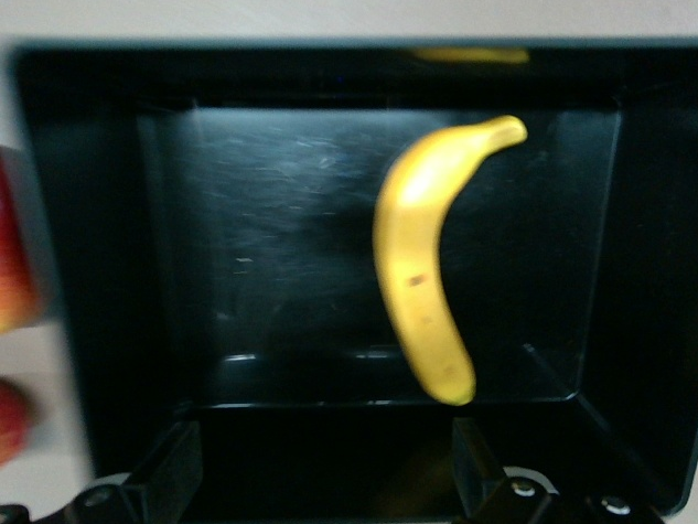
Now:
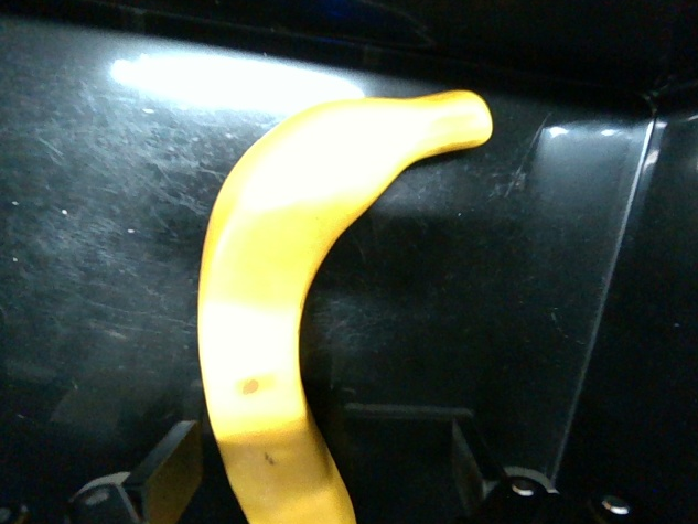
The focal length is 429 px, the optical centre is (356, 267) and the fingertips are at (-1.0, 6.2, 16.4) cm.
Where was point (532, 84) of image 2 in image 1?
[545, 101]
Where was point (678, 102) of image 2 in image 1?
[633, 100]
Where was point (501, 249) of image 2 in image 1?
[536, 198]
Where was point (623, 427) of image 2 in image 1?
[621, 291]
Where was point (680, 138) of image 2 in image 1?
[635, 120]
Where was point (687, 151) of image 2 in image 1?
[639, 127]
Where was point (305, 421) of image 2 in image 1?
[442, 299]
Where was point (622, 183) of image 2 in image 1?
[605, 150]
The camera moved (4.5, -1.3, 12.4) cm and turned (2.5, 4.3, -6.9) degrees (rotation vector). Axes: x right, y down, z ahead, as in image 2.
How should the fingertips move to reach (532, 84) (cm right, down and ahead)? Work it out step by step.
Same point in image 1: (545, 101)
Lens distortion: small
Without the rotation = (545, 101) rotated by (-2.5, -4.3, 6.9) degrees = (522, 148)
Shift in y = 148 - 84 = 64 px
Pixels from centre = 148 - 267 = -119 px
Depth = (focal length * move down - pixels from centre * move ahead) / shift = (429 * (-1.3) - (-119) * 12.4) / 64 = (-557.7 - (-1475.6)) / 64 = 917.9 / 64 = 14.3 cm
Right of the camera = (x - centre x) * depth / focal length = (532 - 356) * 14.3 / 429 = 5.9 cm
Down from the camera = (y - centre y) * depth / focal length = (84 - 267) * 14.3 / 429 = -6.1 cm
From the fingertips = (right, down, depth) - fingertips = (5.9, -6.1, 14.3) - (-1.0, 6.2, 16.4) = (6.9, -12.3, -2.1) cm
Would closing now pinch that exact spot? no
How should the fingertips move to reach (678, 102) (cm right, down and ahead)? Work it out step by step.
Same point in image 1: (633, 100)
Lens distortion: small
Without the rotation = (633, 100) rotated by (-2.5, -4.3, 6.9) degrees = (602, 158)
Shift in x = 602 - 678 = -76 px
Pixels from centre = 602 - 356 = 246 px
Depth = (focal length * move right - pixels from centre * move ahead) / shift = (429 * 4.5 - 246 * 12.4) / (-76) = (1930.5 - 3050.4) / (-76) = -1119.9 / (-76) = 14.7 cm
Right of the camera ~ 11.2 cm
Down from the camera ~ -5.7 cm
From the fingertips = (right, down, depth) - fingertips = (11.2, -5.7, 14.7) - (-1.0, 6.2, 16.4) = (12.2, -11.9, -1.7) cm
Would closing now pinch that exact spot? no
